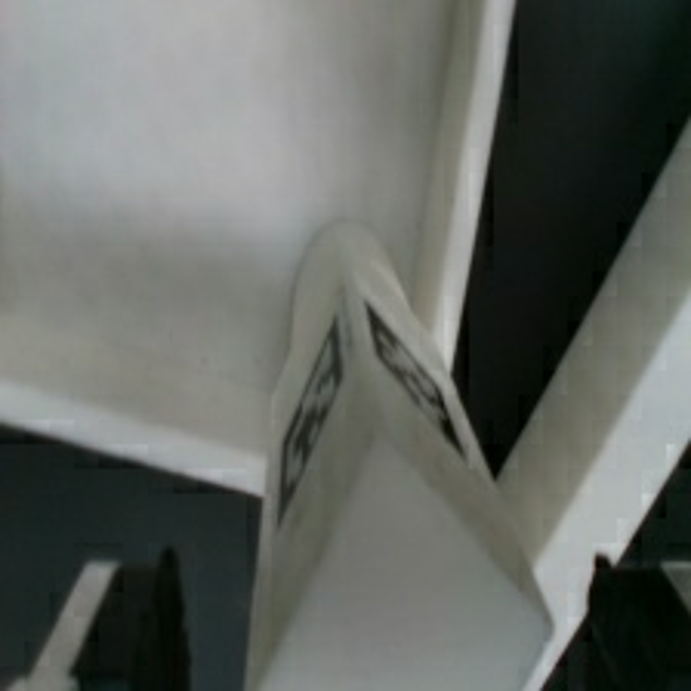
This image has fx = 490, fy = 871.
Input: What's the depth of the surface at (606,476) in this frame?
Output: The camera is 14.1 cm from the surface at (606,476).
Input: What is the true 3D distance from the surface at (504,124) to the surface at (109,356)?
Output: Just about 12.2 cm.
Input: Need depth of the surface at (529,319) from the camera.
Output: Estimated at 15.9 cm.
